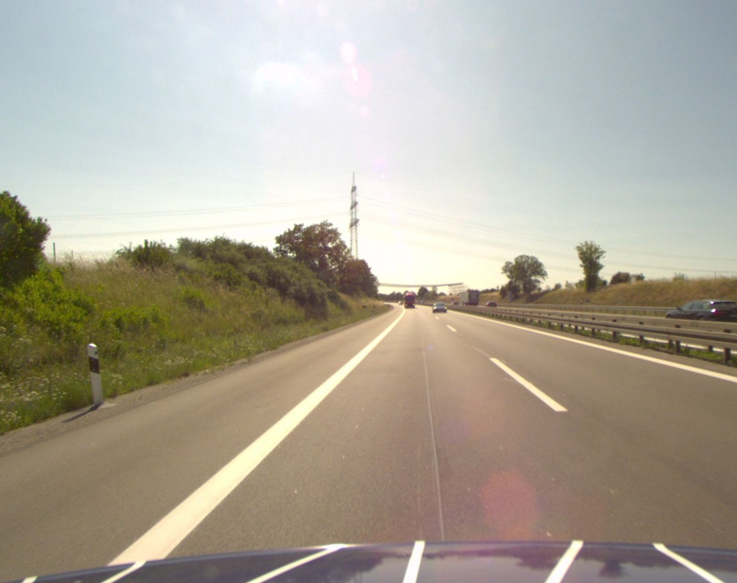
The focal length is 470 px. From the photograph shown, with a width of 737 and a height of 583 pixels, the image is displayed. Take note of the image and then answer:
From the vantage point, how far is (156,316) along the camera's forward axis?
1686 cm

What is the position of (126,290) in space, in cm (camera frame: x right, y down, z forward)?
(-893, 1, 1878)

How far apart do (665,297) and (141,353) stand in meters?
45.6

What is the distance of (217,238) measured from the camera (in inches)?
1319

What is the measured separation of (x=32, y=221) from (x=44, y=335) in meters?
4.17

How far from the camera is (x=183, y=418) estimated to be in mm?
7523

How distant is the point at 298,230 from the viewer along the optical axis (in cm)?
5129

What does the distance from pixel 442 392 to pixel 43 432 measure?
6260mm

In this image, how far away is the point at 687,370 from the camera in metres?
9.35

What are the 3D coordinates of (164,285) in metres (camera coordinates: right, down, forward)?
(-8.90, -0.23, 22.01)

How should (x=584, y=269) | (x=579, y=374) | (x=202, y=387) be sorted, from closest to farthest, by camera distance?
(x=579, y=374) < (x=202, y=387) < (x=584, y=269)

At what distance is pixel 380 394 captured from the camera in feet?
27.7

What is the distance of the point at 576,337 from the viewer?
18.4 m

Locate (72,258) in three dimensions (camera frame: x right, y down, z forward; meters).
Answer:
(-11.27, -1.22, 19.61)

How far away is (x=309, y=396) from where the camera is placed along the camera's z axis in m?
8.68

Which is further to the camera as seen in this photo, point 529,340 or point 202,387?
point 529,340

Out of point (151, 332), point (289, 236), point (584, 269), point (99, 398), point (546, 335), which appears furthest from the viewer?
point (584, 269)

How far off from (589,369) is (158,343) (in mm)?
12846

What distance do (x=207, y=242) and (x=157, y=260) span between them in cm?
768

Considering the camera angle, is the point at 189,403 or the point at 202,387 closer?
the point at 189,403

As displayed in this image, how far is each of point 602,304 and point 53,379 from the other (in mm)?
57287

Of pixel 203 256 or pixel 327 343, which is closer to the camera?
pixel 327 343

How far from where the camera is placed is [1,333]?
10.9 meters
